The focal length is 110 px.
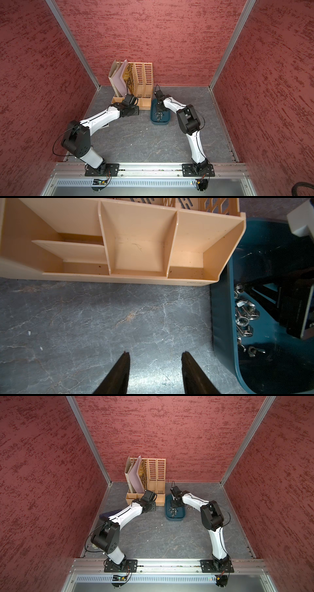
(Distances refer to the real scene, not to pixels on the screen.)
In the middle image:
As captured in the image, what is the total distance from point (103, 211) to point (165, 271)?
9.9 centimetres

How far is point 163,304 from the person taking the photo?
20.8 cm

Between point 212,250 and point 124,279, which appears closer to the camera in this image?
point 124,279

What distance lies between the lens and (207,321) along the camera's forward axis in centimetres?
21.5

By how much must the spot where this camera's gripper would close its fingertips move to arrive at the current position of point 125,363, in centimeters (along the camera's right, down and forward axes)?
(-2.3, -0.2, -1.2)

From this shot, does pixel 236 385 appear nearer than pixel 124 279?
No

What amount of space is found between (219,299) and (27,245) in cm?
25.9

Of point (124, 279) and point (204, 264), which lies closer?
point (124, 279)

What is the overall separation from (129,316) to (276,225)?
284 millimetres

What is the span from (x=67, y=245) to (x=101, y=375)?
0.617 ft

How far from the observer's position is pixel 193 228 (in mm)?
147

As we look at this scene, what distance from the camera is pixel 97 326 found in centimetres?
18.8

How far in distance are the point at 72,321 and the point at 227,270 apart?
0.838ft

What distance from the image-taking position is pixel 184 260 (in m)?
0.210

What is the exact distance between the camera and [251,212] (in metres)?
0.256

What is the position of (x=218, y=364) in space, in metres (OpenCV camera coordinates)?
(0.121, 0.125, 0.210)

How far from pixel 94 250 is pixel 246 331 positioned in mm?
287

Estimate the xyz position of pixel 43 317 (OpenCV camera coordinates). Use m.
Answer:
(-0.182, 0.035, 0.178)

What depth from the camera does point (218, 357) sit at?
19.3 cm

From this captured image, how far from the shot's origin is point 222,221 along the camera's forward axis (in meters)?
0.134

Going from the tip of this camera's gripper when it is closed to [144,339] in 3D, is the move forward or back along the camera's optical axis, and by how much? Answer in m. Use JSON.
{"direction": "forward", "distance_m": 0.102}

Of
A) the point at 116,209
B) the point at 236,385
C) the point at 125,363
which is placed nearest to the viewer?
the point at 125,363

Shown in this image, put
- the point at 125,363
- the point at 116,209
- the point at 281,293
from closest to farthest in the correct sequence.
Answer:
the point at 125,363 → the point at 116,209 → the point at 281,293

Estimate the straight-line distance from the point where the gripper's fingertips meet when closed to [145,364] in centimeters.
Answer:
11.9

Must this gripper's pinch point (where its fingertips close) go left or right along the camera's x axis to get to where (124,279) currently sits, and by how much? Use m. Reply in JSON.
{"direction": "left", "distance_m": 0.048}

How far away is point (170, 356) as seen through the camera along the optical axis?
201mm

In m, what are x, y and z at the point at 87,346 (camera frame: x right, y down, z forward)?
(-0.114, 0.080, 0.183)
